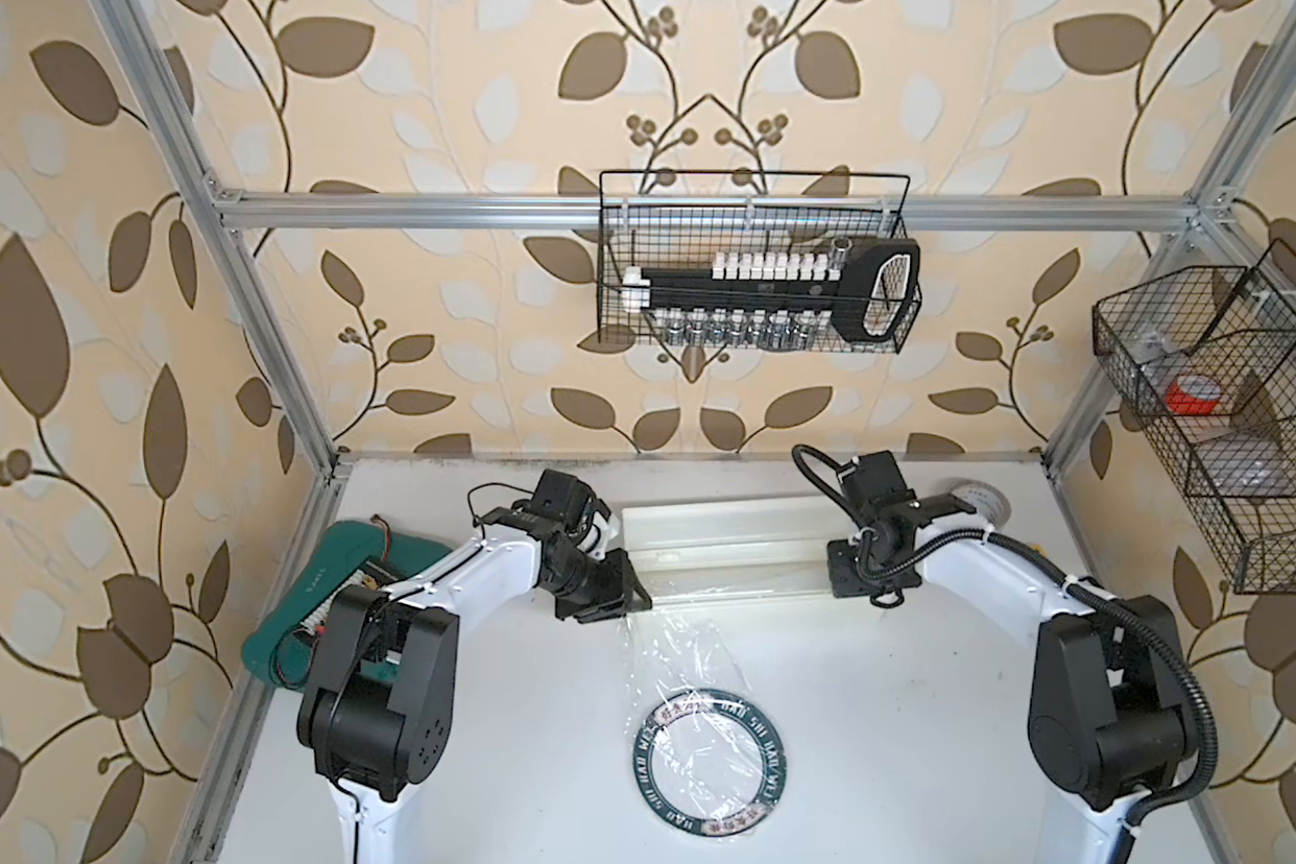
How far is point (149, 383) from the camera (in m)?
0.855
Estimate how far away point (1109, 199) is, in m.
0.931
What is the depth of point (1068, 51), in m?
0.812
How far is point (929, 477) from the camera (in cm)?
119.0
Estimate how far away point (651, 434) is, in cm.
123.7
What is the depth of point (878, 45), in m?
0.806
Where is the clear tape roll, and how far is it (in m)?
(986, 502), 1.138 m
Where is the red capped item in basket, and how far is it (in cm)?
(1186, 393), 82.2 cm
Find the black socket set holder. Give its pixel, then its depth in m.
(864, 291), 0.855 m
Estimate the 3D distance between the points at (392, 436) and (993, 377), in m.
0.931
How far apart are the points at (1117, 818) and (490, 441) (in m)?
0.973
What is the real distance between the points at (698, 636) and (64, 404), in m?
0.701
